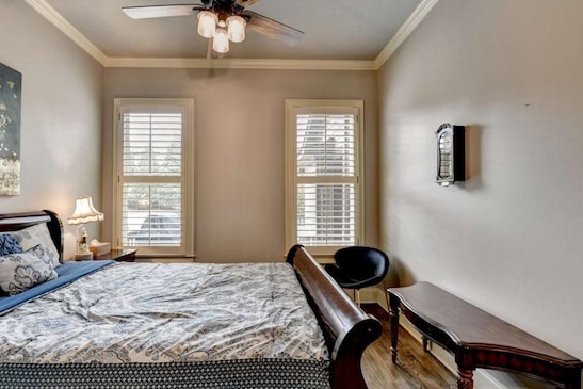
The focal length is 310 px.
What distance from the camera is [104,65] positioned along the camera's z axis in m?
3.72

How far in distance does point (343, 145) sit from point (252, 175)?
3.92 ft

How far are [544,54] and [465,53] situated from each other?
69cm

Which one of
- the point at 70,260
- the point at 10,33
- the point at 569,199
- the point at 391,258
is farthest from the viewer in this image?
the point at 391,258

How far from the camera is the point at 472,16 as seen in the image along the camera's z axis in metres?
2.16

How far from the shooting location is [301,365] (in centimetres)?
115

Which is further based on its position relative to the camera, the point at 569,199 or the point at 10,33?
the point at 10,33

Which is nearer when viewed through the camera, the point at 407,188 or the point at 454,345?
the point at 454,345

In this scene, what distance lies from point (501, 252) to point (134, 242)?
3635 millimetres

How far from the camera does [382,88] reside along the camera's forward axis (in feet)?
12.4

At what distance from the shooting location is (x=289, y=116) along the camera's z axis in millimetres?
3827

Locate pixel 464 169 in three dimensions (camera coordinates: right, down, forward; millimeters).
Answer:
(1212, -171, 2212)

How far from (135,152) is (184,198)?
82 cm

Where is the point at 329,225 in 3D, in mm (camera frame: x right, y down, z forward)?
(468, 386, 3834)

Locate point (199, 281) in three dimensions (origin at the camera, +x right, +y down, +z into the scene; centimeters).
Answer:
(-63, 60, 208)

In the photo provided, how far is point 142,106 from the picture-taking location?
3.70 m

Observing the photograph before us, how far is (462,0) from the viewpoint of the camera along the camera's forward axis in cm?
228

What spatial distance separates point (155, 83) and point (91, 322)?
3.16 metres

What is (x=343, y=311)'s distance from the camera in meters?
1.29

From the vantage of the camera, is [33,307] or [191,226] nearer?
[33,307]

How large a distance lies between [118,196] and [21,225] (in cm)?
137

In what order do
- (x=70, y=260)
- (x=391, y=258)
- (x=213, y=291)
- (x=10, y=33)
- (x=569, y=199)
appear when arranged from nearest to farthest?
1. (x=569, y=199)
2. (x=213, y=291)
3. (x=10, y=33)
4. (x=70, y=260)
5. (x=391, y=258)

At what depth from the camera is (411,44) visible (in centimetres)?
306
